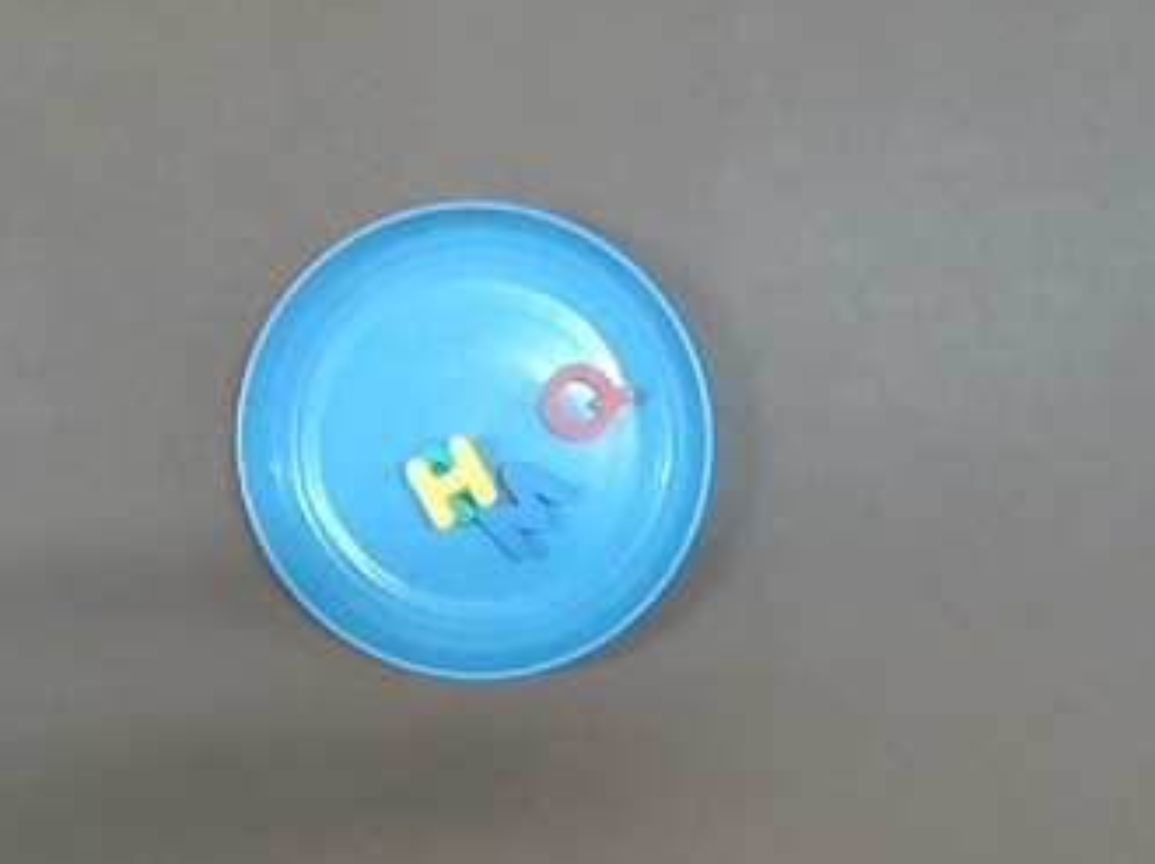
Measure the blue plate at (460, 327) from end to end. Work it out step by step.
True size ≈ 19.7 cm
Endpoints: (307, 273), (643, 610)
Size in the image = √((643 − 307)² + (610 − 273)²) = 476 px
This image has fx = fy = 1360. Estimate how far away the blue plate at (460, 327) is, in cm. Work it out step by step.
Distance = focal length × true size ÷ size in the image = 1360 × 19.7 ÷ 476 = 56.3 cm
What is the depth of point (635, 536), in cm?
57.6
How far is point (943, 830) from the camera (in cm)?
59.6
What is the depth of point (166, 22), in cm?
57.1
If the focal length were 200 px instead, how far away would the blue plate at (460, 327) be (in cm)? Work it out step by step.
Distance = focal length × true size ÷ size in the image = 200 × 19.7 ÷ 476 = 8.3 cm
